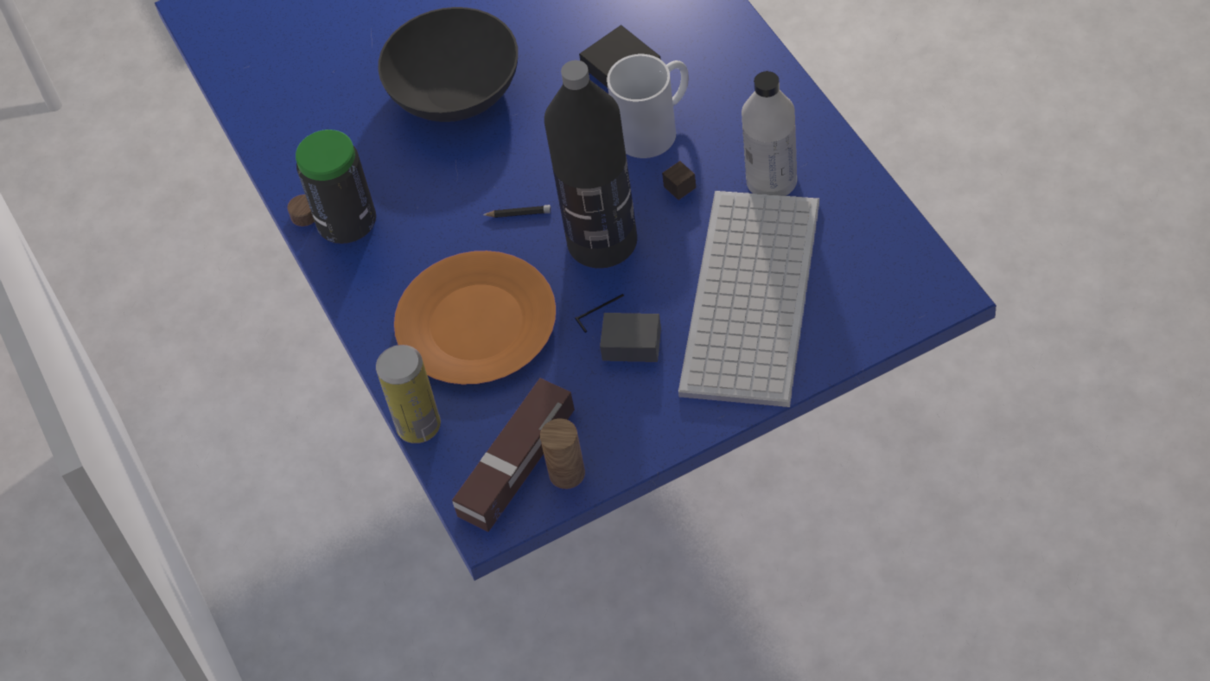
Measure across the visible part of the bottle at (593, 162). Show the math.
Actual span: about 8.5 cm
Opposite edges: (553, 169), (626, 158)
Span in the image = sqrt((626 - 553)^2 + (169 - 158)^2) = 74 px
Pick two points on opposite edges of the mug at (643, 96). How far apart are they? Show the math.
Actual span: about 12.8 cm
Opposite edges: (632, 156), (652, 56)
Span in the image = sqrt((652 - 632)^2 + (156 - 56)^2) = 102 px
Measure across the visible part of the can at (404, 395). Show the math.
Actual span: about 5.2 cm
Opposite edges: (386, 401), (430, 387)
Span in the image = sqrt((430 - 386)^2 + (401 - 387)^2) = 46 px
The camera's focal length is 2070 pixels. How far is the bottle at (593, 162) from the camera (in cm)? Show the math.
Distance = focal length * actual span / span in the image = 2070 * 8.5 / 74 = 237.8 cm
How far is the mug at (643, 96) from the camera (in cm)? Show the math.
Distance = focal length * actual span / span in the image = 2070 * 12.8 / 102 = 259.8 cm
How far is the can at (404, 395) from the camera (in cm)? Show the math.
Distance = focal length * actual span / span in the image = 2070 * 5.2 / 46 = 234.0 cm
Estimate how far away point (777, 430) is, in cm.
334.6
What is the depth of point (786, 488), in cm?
328.3
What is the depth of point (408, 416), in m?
2.365
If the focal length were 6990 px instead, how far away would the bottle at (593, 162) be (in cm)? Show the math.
Distance = focal length * actual span / span in the image = 6990 * 8.5 / 74 = 802.9 cm
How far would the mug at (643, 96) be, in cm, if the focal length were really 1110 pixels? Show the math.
Distance = focal length * actual span / span in the image = 1110 * 12.8 / 102 = 139.3 cm
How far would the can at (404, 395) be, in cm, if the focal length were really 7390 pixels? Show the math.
Distance = focal length * actual span / span in the image = 7390 * 5.2 / 46 = 835.4 cm
